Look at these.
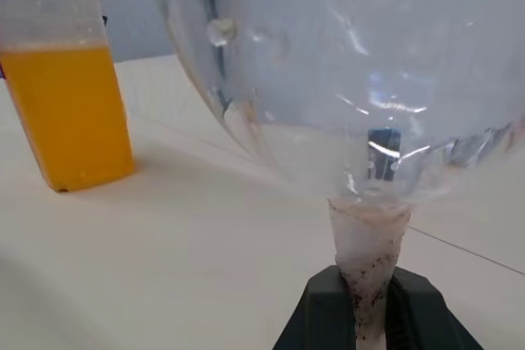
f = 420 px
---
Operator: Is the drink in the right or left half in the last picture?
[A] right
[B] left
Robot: [B] left
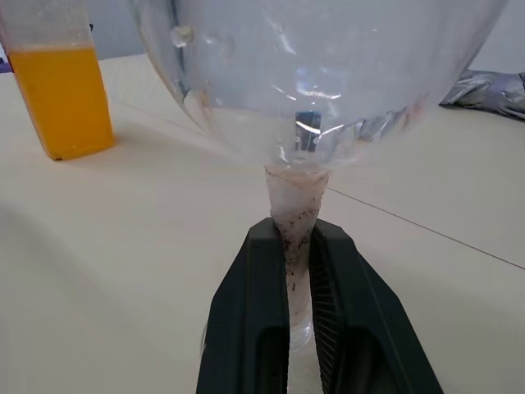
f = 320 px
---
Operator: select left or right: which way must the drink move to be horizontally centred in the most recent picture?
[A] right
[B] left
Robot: [A] right
